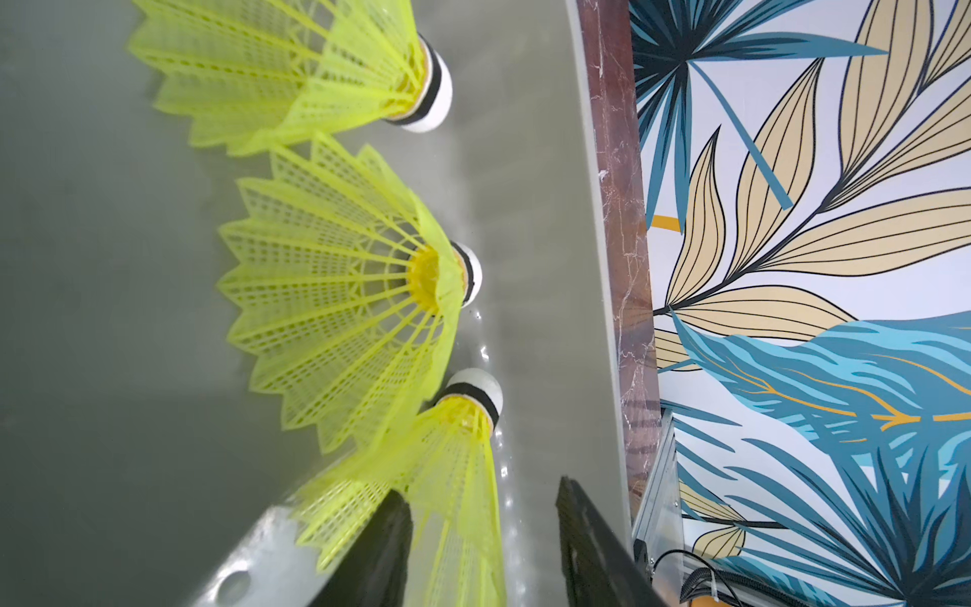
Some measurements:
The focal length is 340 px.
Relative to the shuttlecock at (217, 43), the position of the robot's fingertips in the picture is lower.
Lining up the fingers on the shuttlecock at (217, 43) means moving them 2.5 in left and 4.1 in up.
